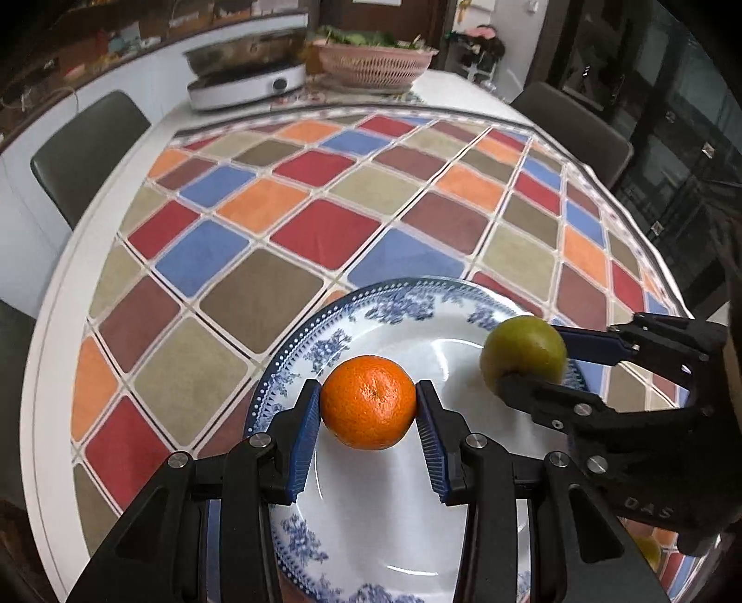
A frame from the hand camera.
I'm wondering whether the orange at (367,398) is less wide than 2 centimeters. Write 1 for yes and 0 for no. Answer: 0
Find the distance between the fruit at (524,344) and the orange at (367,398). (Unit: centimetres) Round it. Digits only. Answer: 8
